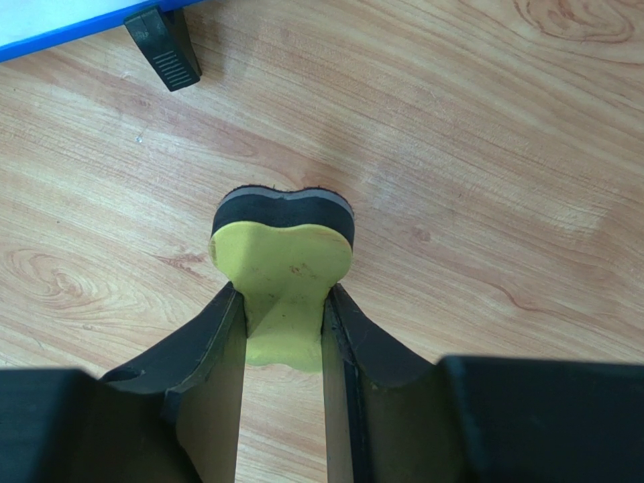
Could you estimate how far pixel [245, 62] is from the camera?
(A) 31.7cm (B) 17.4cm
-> B
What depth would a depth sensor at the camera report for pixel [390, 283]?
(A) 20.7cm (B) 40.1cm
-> A
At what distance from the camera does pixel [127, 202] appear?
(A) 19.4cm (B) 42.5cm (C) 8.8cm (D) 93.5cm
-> A
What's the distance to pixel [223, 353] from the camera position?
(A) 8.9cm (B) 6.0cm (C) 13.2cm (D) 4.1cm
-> A
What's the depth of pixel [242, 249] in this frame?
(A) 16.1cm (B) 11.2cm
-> B
